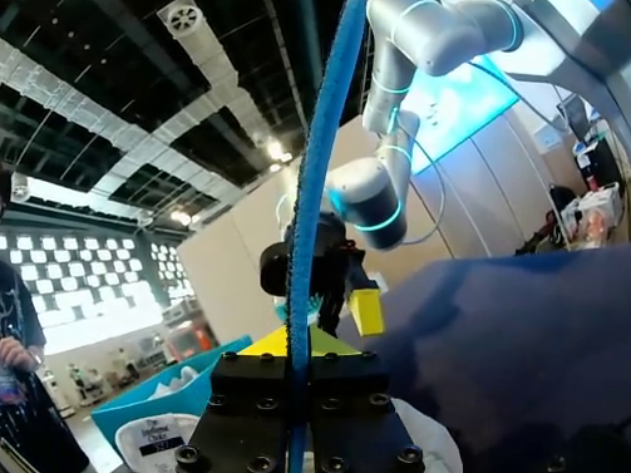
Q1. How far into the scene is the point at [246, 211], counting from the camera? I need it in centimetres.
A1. 246 cm.

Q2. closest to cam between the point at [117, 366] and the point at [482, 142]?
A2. The point at [482, 142].

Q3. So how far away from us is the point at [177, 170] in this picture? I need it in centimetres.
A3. 586 cm.

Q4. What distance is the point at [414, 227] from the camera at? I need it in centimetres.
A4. 206 cm.

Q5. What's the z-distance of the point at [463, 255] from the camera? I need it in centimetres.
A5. 207 cm.

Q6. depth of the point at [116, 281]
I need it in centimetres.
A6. 568 cm.

